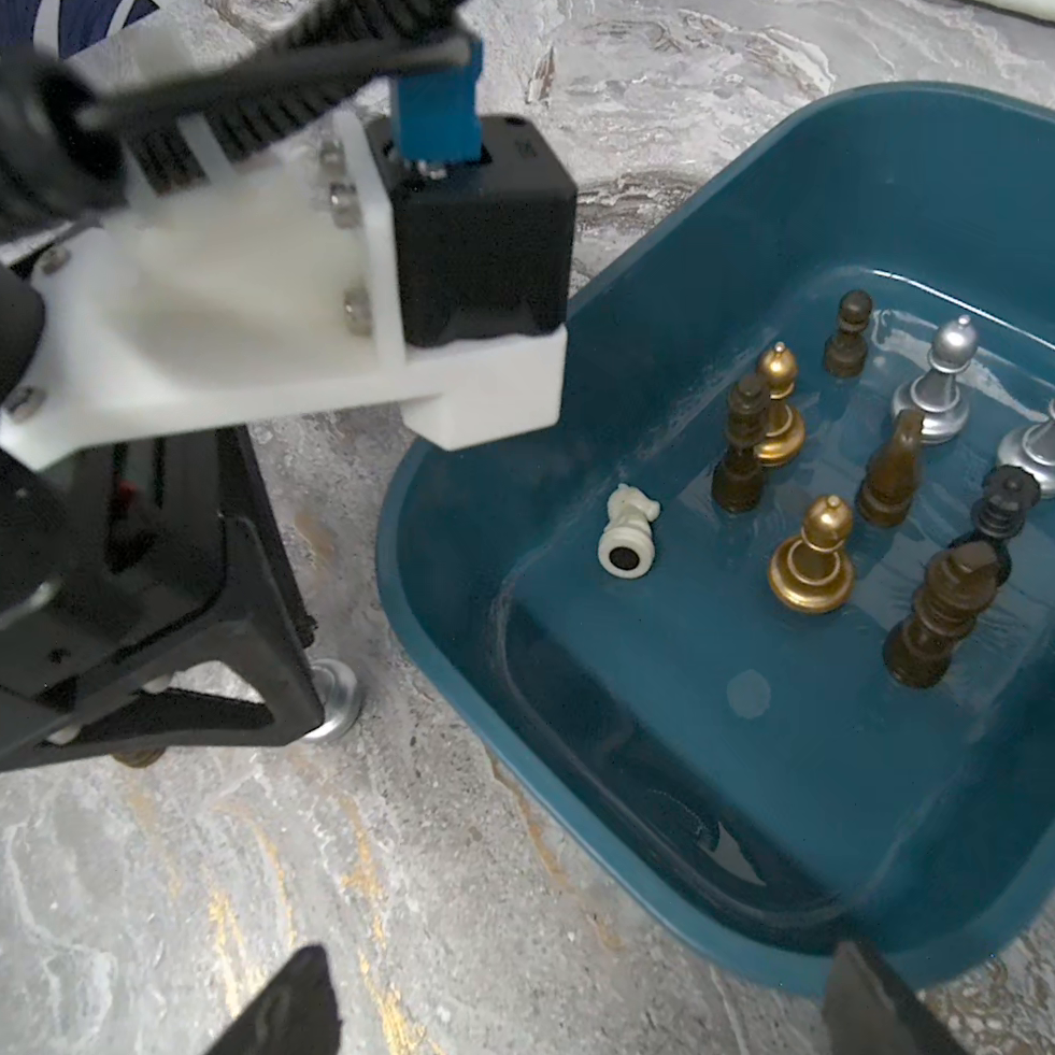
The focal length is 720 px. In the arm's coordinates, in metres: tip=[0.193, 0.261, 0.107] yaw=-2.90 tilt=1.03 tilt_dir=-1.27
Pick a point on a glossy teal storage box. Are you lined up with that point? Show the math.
Glossy teal storage box: at (808, 806)
Spot straight below the gripper: (626, 1022)
Offset right in the picture ≈ 0.050 m
Offset up in the picture ≈ 0.047 m
Picture right, in the arm's axes = (cos(yaw), sin(yaw)) = (cos(-2.90), sin(-2.90)) = (-0.971, -0.239)
Picture up, in the arm's axes = (-sin(yaw), cos(yaw)) = (0.239, -0.971)
Move = offset right × picture right + offset up × picture up = 0.050 × (-0.971, -0.239) + 0.047 × (0.239, -0.971) = (-0.037, -0.058) m
Target = tip + move = (0.193, 0.261) + (-0.037, -0.058) = (0.156, 0.203) m
Length of the move = √((-0.037)² + (-0.058)²) = 0.069 m
Lined up (within 0.02 m)? 0.069 ≥ 0.02, so no
